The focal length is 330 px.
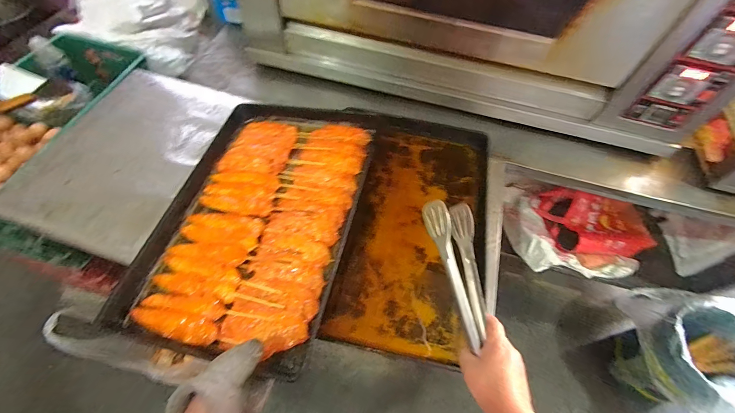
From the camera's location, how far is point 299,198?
72.9 cm

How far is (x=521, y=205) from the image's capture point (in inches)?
53.75

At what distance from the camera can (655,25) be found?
731 millimetres

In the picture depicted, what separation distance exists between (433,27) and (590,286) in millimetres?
1206

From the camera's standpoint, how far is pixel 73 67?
1.045 metres

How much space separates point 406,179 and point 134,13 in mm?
1060

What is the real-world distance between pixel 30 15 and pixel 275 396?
8.199 feet

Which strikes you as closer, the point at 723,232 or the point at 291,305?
the point at 291,305

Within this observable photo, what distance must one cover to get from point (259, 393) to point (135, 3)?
4.100 feet

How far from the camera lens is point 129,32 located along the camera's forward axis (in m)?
1.106

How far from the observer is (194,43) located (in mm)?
1287

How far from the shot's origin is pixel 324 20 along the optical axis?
101.1 cm

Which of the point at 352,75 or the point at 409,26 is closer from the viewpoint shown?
the point at 409,26

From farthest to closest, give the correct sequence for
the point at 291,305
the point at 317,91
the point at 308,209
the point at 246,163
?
the point at 317,91
the point at 246,163
the point at 308,209
the point at 291,305

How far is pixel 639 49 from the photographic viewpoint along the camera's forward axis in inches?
30.54

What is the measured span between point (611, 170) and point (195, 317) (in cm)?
119.9

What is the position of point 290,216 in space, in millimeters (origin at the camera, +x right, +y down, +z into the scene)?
(-165, 21, 705)

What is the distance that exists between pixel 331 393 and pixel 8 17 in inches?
102.17

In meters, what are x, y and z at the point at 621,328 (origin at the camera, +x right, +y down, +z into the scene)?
(1.084, 0.520, 1.403)

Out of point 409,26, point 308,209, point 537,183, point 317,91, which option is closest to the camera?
point 308,209

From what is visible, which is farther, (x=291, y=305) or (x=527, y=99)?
(x=527, y=99)

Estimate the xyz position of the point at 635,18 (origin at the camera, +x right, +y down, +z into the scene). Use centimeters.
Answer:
(59.8, -41.9, 73.4)

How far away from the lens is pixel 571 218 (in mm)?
1296
